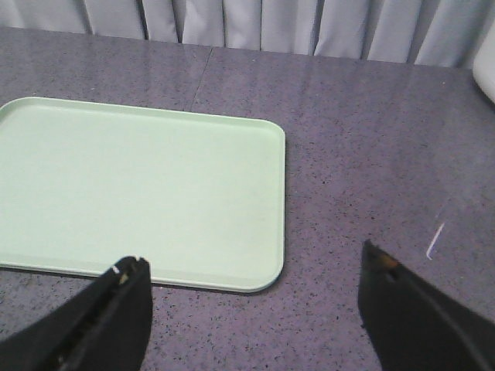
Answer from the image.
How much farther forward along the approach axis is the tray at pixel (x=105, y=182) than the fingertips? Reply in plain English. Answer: About 29.7 centimetres.
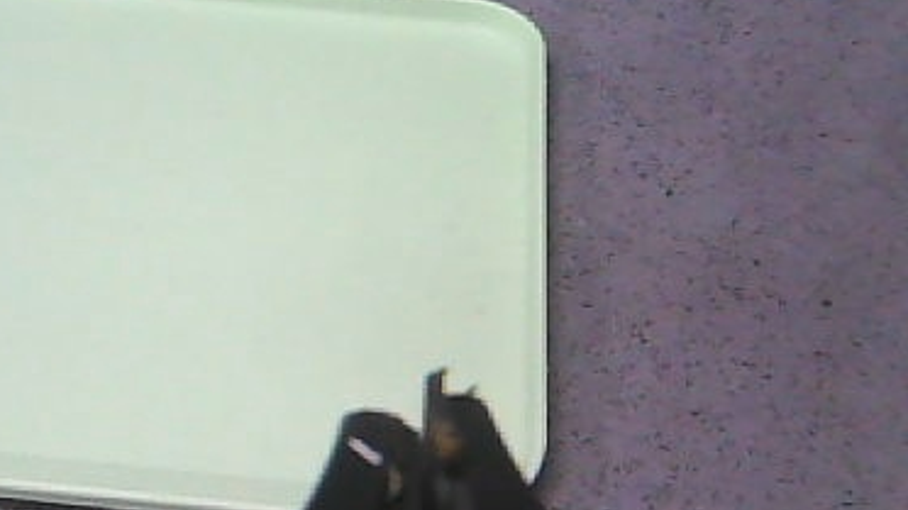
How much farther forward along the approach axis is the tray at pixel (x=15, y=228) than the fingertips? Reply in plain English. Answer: About 28.6 centimetres.
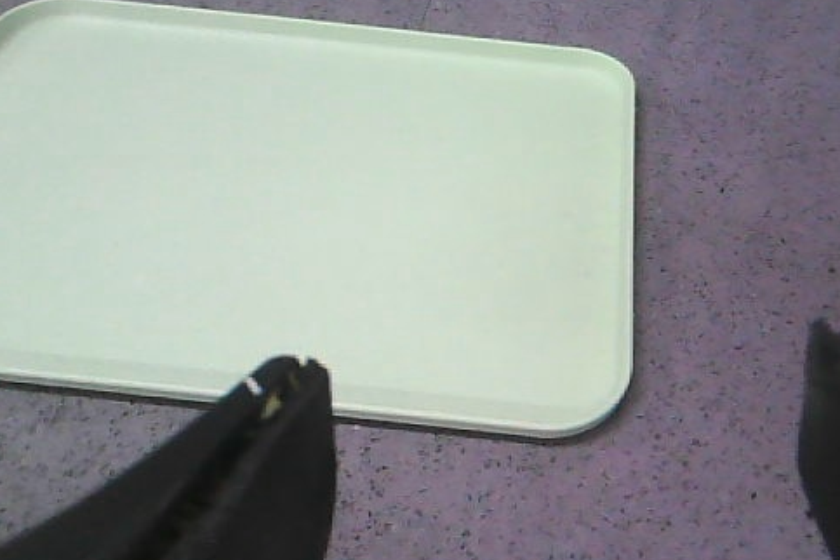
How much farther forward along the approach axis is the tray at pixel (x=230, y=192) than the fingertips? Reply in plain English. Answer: About 29.5 centimetres.
